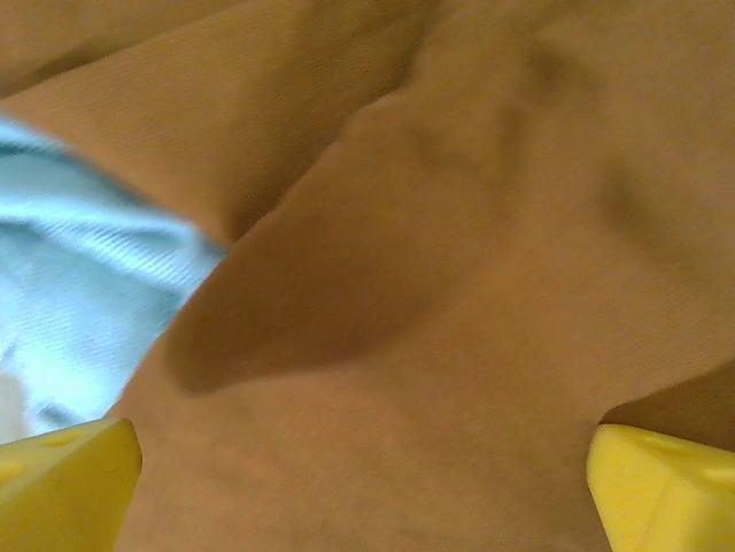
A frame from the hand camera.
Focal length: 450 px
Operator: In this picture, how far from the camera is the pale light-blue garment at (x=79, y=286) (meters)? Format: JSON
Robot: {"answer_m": 0.116}
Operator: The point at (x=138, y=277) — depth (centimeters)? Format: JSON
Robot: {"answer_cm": 11.7}
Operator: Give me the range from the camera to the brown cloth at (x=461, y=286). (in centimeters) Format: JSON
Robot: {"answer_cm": 9.3}
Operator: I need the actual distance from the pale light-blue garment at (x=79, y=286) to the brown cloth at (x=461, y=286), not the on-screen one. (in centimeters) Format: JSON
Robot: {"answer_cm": 9.6}
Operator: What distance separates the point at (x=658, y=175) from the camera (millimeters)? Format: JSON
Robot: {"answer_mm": 82}
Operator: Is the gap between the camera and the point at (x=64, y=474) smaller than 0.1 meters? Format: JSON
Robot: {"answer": true}
